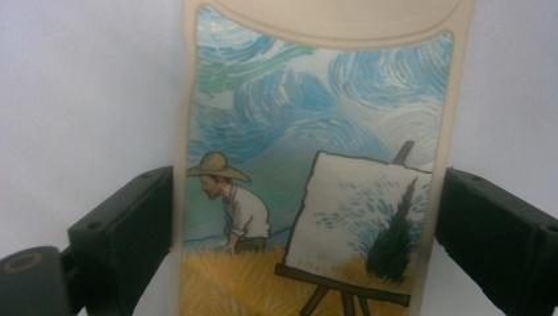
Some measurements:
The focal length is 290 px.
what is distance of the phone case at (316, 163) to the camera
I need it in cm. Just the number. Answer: 7.4
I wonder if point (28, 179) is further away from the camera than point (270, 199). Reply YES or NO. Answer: YES
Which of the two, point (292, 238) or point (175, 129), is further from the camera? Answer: point (175, 129)
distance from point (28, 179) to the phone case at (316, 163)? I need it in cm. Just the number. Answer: 10.3
